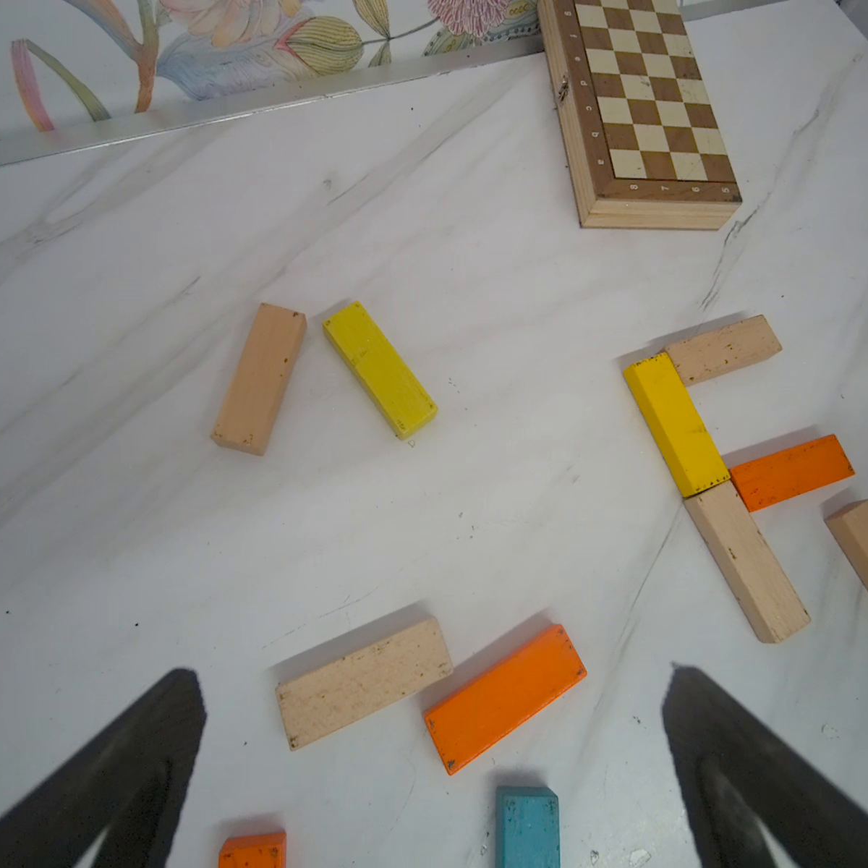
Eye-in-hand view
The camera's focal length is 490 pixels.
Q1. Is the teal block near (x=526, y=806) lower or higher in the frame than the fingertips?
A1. The teal block near (x=526, y=806) is lower in the frame.

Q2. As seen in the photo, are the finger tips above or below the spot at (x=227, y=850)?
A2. In the photo, the finger tips are above the spot at (x=227, y=850).

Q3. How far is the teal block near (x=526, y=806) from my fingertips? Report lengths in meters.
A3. The gap is 0.202 meters.

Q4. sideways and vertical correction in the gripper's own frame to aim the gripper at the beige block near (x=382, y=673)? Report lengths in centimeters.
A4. To line the gripper up with the beige block near (x=382, y=673) in its own frame, it should move 2.8 centimeters left and 13.6 centimeters down.

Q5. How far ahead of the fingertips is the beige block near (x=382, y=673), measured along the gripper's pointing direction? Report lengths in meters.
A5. Something like 0.110 meters.

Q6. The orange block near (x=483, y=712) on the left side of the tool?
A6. No

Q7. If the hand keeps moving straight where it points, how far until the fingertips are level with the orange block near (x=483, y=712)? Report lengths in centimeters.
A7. The orange block near (x=483, y=712): 10.1 centimeters.

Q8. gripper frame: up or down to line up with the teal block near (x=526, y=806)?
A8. For pointing at the teal block near (x=526, y=806), the required vertical shift in the end effector's frame is down.

